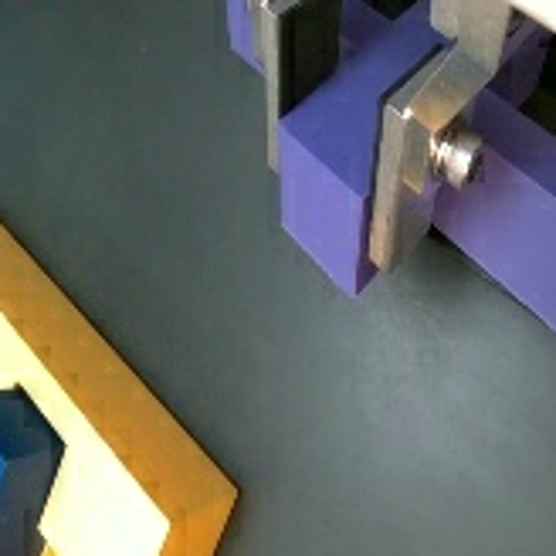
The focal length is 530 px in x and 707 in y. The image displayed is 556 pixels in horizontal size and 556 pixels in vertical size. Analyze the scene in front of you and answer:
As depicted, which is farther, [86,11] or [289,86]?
[86,11]

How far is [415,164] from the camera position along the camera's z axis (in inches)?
4.67

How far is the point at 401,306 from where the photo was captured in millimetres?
225

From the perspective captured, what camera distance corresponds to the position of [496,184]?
14.7cm

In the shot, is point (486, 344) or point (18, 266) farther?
point (18, 266)

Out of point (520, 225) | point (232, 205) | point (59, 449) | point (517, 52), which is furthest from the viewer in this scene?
point (232, 205)

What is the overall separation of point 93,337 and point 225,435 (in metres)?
0.087

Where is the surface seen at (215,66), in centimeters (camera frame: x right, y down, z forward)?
(-3.2, -8.2, 27.8)

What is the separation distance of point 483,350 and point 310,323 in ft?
0.253

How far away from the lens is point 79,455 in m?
0.233

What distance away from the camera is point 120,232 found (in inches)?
11.90

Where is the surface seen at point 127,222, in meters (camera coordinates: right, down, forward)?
(-0.083, -0.023, 0.300)

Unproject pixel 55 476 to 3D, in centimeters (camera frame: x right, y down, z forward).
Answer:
(-9.9, 6.6, 24.0)

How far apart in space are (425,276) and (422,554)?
0.087 m

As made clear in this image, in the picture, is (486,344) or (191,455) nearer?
(486,344)

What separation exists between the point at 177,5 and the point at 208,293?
0.120 meters

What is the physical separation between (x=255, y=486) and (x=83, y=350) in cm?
10.3

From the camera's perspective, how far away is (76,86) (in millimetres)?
325

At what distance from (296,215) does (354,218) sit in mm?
24

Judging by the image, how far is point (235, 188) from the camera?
10.56 inches

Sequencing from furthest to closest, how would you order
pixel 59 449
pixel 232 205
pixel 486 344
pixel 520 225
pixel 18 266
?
pixel 18 266, pixel 232 205, pixel 59 449, pixel 486 344, pixel 520 225

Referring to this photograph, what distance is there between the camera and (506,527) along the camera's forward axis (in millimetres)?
200

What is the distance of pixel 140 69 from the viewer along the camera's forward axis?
0.991ft
